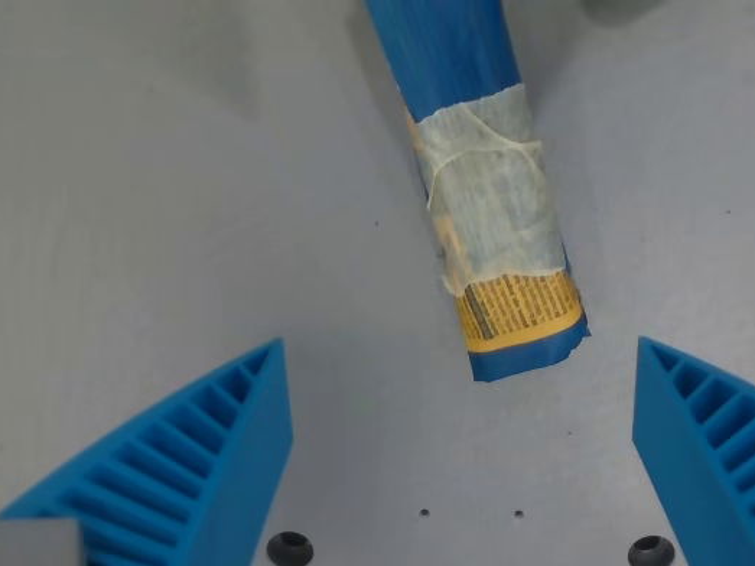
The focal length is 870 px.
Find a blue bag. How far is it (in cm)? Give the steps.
Pixel: (484, 188)
Edge pixels: (426, 192), (541, 159)
Apparent span = √((541 − 426)² + (192 − 159)²) = 120 px
Physical span ≈ 3.6 cm
Distance from the camera = focal length × physical span / apparent span = 870 × 3.6 / 120 = 26.1 cm
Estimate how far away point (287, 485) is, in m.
0.33
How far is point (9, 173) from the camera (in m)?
0.28
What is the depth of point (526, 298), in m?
0.28
